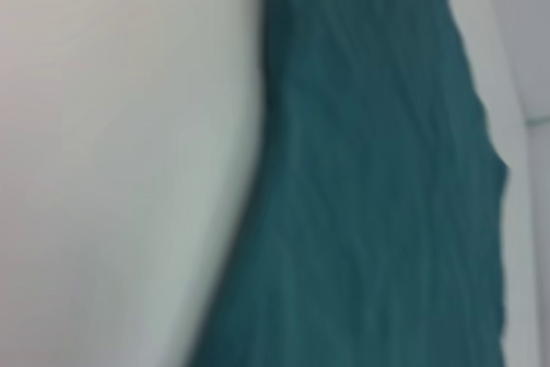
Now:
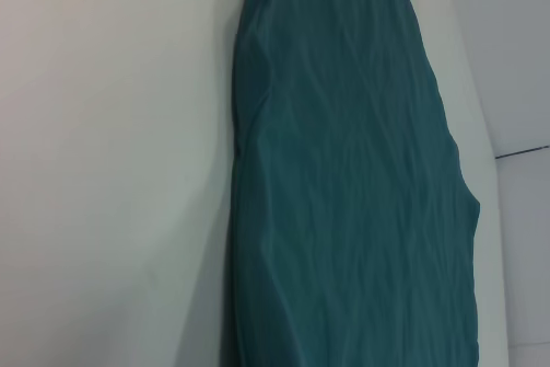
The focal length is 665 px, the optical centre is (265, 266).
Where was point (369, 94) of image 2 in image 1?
[397, 53]
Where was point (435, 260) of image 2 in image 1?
[463, 221]
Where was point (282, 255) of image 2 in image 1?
[311, 202]
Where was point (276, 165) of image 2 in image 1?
[305, 115]
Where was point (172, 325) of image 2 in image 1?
[208, 259]
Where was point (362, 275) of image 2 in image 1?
[389, 229]
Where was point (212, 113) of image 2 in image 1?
[244, 61]
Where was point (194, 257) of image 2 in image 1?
[228, 197]
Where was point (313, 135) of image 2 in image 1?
[341, 89]
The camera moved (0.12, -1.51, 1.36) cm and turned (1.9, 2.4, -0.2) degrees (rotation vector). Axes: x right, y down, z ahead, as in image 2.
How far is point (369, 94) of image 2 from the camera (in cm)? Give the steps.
Same point in image 1: (397, 53)
Lens distortion: small
Without the rotation = (397, 53) rotated by (-1.9, -2.4, 0.2) degrees = (368, 79)
Shift in y = 79 - 94 = -15 px
Pixels from centre = 79 - 266 = -187 px
Depth = (focal length × move down - pixels from centre × move ahead) / shift = (665 × (-1.51) - (-187) × 1.36) / (-15) = (-1004.15 - (-254.32)) / (-15) = -749.83 / (-15) = 50.0 cm
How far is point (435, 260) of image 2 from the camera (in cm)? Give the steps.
Same point in image 1: (463, 221)
Lens distortion: small
Without the rotation = (463, 221) rotated by (-1.9, -2.4, 0.2) degrees = (433, 244)
Shift in y = 244 - 260 = -16 px
Pixels from centre = 244 - 266 = -22 px
Depth = (focal length × move down - pixels from centre × move ahead) / shift = (665 × (-1.51) - (-22) × 1.36) / (-16) = (-1004.15 - (-29.92)) / (-16) = -974.23 / (-16) = 60.9 cm
